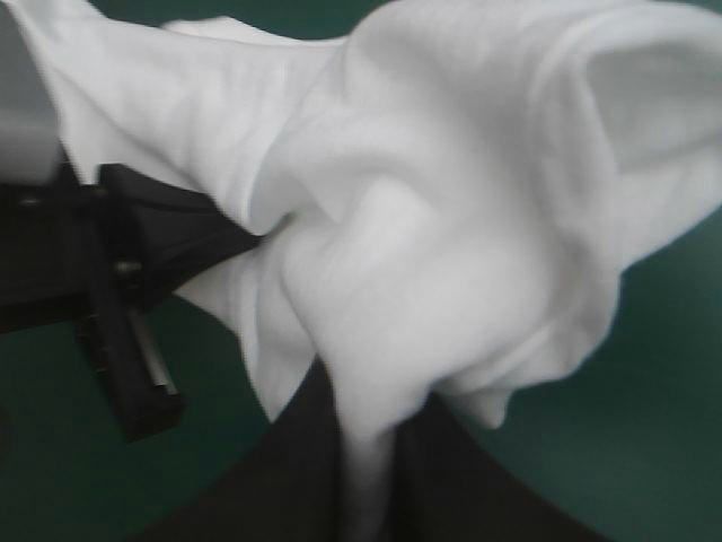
<question>The spot at (x=534, y=496) is how far from the spot at (x=342, y=484), in inches? Number only.</question>
<answer>1.3</answer>
<question>Give the depth of the spot at (x=599, y=87) relative to the camera. Answer in inches. Number only.</question>
<answer>5.1</answer>
<question>Let me know the depth of the spot at (x=342, y=484). Answer in inches. Number only.</question>
<answer>3.6</answer>
